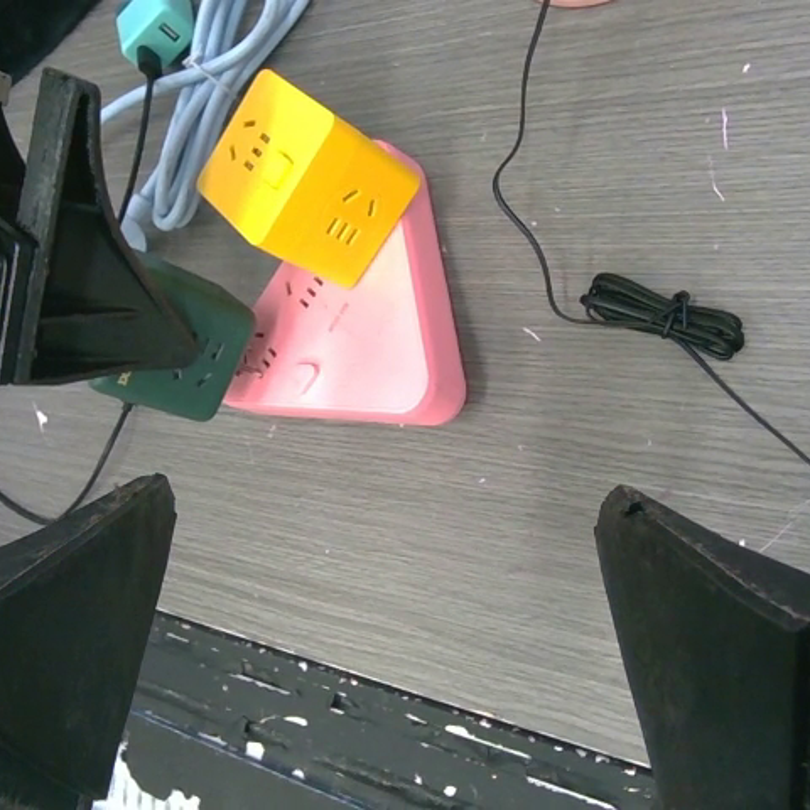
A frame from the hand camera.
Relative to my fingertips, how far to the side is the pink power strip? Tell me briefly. Something like 1.5 cm left.
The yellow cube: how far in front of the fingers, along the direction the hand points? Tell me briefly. Something like 16.4 cm.
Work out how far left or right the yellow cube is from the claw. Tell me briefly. I'd say 3.2 cm left.
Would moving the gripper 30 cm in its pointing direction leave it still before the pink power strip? No
